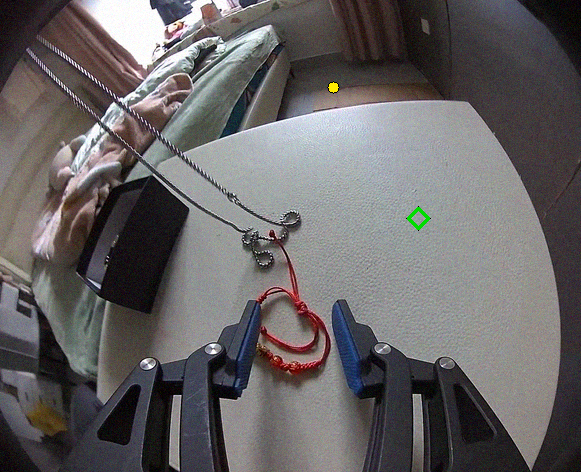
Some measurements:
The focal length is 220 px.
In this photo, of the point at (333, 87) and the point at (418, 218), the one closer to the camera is the point at (418, 218).
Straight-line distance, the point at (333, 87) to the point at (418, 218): 126 centimetres.
